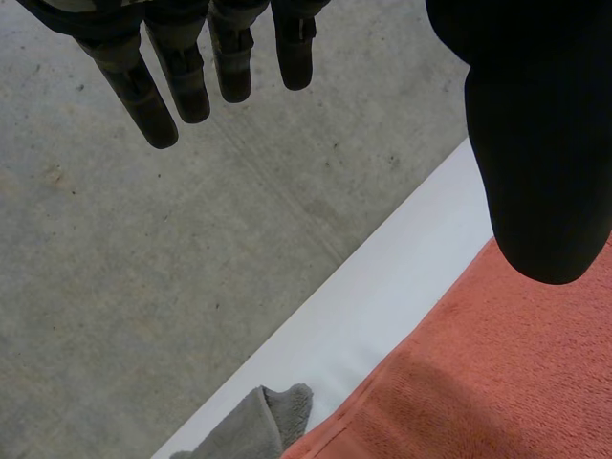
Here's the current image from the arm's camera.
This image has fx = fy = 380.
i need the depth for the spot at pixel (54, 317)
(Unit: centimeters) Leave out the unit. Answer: 53.5
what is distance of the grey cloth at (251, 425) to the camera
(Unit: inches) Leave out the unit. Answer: 14.5
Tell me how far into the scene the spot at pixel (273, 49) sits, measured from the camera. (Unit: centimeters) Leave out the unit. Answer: 64.8
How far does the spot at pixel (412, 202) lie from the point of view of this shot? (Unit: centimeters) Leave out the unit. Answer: 67.8
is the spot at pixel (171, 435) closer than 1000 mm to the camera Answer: Yes.
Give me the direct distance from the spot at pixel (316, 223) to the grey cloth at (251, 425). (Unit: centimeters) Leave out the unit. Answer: 36.8
